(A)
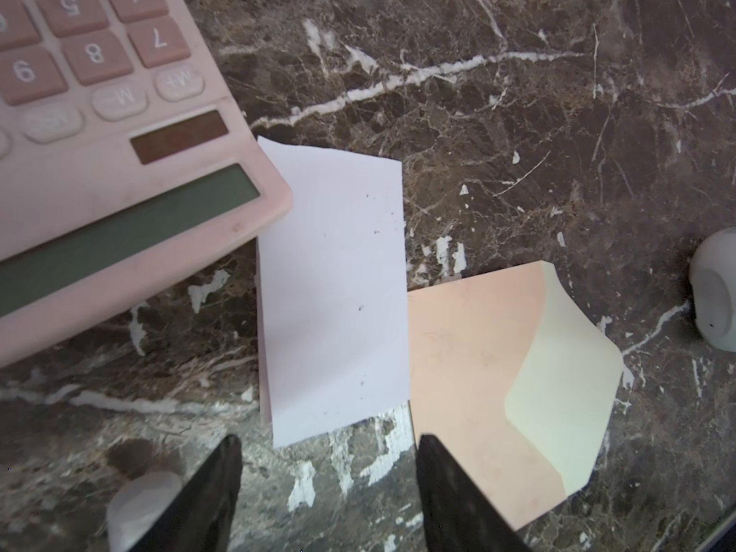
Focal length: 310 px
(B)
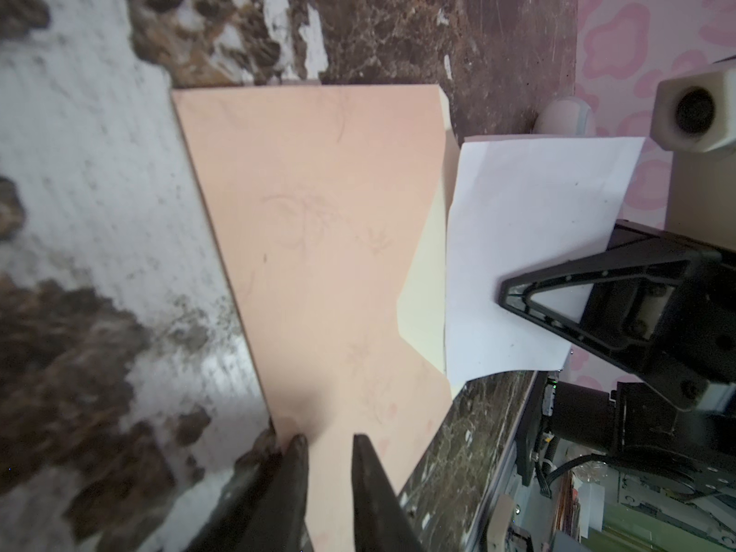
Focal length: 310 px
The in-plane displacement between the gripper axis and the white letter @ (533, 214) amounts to 4.2 in right and 1.7 in up.
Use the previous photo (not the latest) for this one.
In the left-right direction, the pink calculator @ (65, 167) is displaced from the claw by 3.3 in left.
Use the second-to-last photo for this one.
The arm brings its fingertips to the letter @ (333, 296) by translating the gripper 0.2 in right, 0.4 in up and 2.8 in forward.
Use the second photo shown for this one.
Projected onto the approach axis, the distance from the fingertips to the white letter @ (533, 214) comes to 3.6 in.
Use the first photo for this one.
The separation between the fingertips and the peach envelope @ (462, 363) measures 5.0 in.
